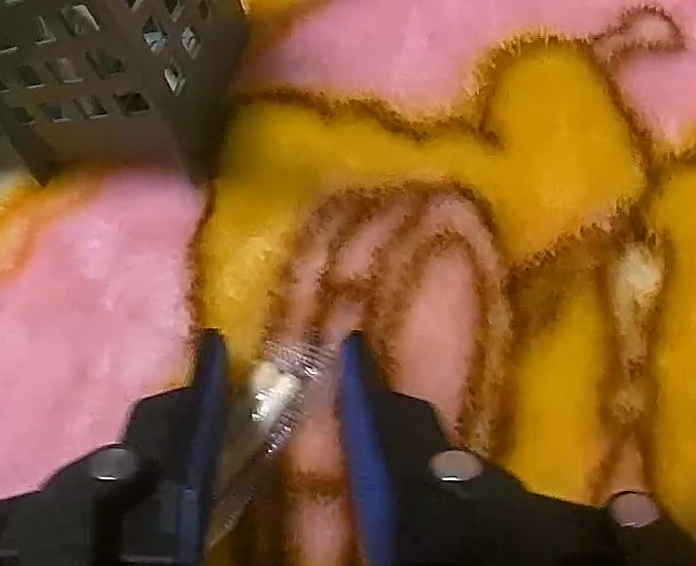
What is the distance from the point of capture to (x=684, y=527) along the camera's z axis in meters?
0.09

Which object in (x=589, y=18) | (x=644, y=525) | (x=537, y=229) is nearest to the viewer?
(x=644, y=525)

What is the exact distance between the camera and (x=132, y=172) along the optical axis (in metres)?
0.17

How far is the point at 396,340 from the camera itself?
126 mm

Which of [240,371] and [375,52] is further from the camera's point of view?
[375,52]

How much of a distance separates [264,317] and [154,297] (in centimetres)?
3.1

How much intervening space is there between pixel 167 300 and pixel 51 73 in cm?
6.7

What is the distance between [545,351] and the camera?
0.12m

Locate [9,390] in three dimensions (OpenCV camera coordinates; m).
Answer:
(-0.089, 0.031, 0.140)

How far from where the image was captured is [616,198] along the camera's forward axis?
12.8 centimetres

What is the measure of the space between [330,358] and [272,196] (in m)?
0.05

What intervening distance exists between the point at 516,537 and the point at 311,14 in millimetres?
167

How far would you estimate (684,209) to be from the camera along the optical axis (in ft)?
0.40

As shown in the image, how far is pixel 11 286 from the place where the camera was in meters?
0.16

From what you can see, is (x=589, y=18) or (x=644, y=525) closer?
(x=644, y=525)

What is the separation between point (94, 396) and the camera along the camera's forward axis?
135 millimetres

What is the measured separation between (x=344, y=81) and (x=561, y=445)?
113mm

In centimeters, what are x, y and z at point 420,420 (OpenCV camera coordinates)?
(1.2, 2.3, 9.7)

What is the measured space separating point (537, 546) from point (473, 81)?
0.12 metres

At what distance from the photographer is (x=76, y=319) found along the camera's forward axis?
14.6cm

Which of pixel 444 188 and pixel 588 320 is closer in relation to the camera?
pixel 588 320

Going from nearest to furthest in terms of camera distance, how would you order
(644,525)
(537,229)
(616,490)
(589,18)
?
(644,525)
(616,490)
(537,229)
(589,18)

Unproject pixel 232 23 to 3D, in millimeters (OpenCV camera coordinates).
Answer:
(-36, -82, 174)
